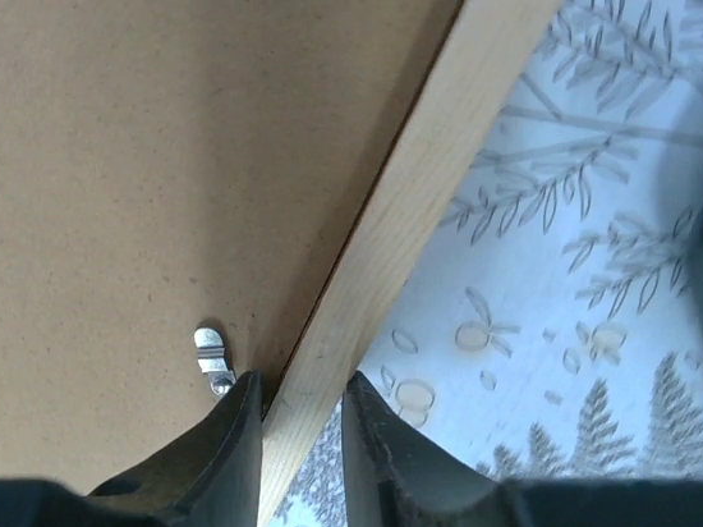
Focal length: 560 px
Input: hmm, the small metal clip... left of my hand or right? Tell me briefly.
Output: For the small metal clip, it's left.
